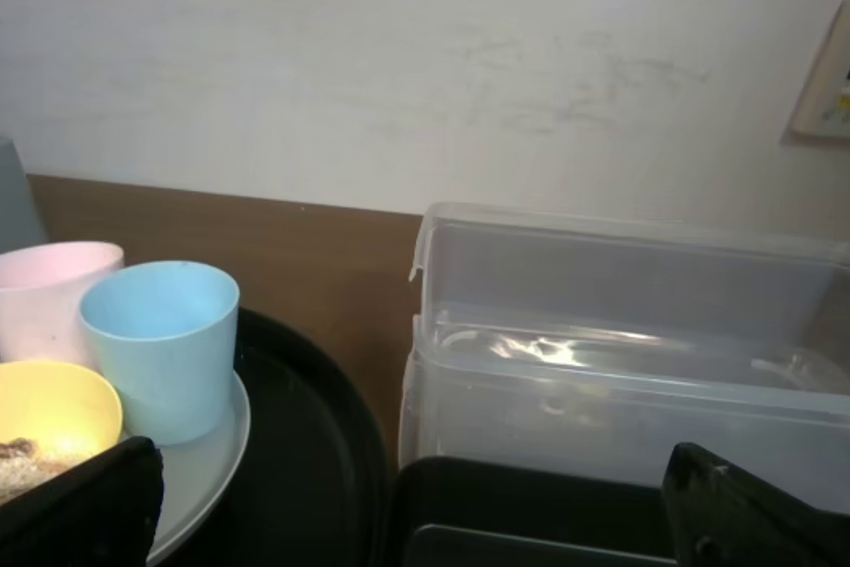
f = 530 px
Suppose a toy car drives from the pink cup @ (28, 294) straight to the photo's left side. Does it have to cross the middle of the photo?
No
If the photo were rotated 180 degrees, which side of the blue cup @ (161, 308) would the pink cup @ (28, 294) be on, right or left?
Right
With respect to the blue cup @ (161, 308), does a leftward slide of the gripper in the camera image move it away from it or toward it?
Toward it
